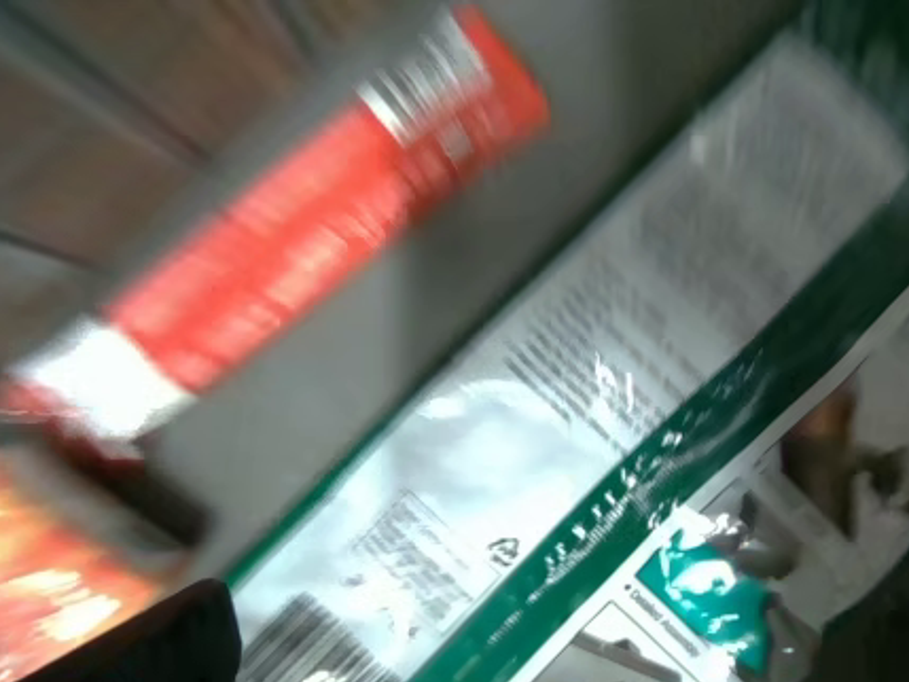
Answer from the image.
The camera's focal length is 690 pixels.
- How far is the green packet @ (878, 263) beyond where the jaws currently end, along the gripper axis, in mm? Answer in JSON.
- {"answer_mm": 106}
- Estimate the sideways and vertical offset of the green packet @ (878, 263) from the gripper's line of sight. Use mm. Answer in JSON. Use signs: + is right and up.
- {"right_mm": 86, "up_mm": 21}
